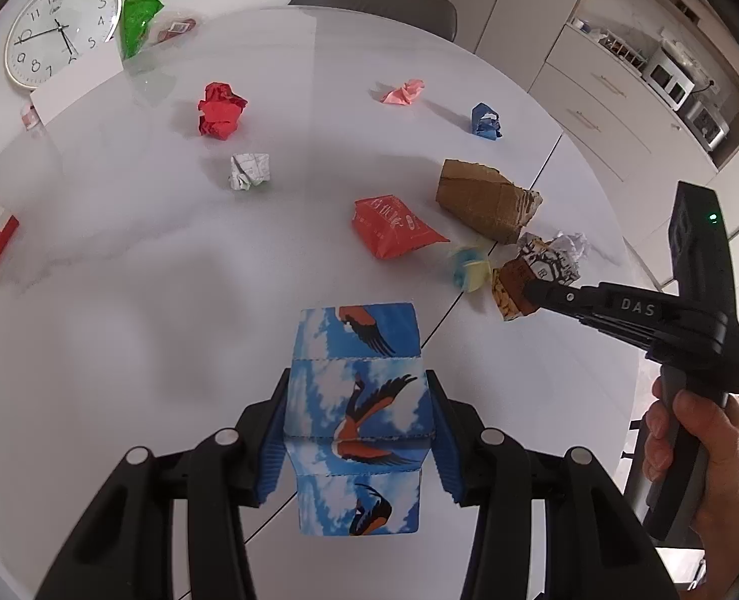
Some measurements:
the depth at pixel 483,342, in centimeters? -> 21.8 cm.
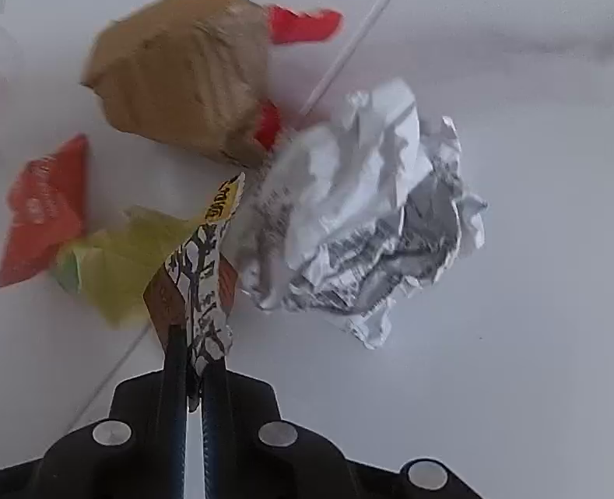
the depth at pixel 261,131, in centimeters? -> 13.9 cm.
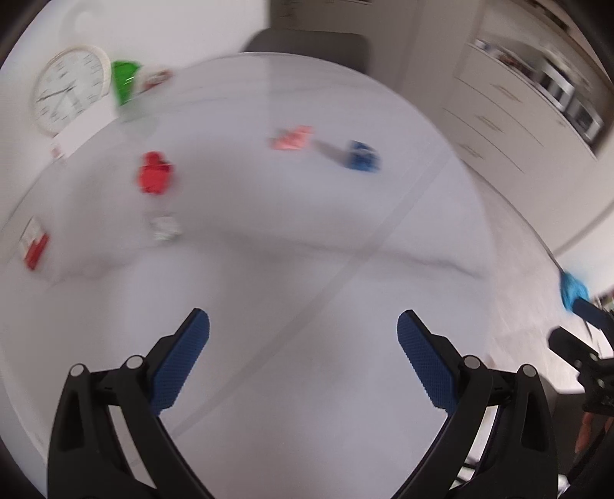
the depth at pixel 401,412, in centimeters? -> 19.4 cm.
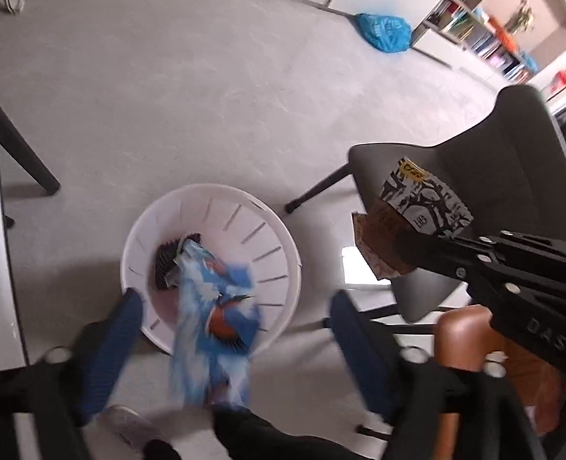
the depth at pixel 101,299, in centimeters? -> 75.7 cm.
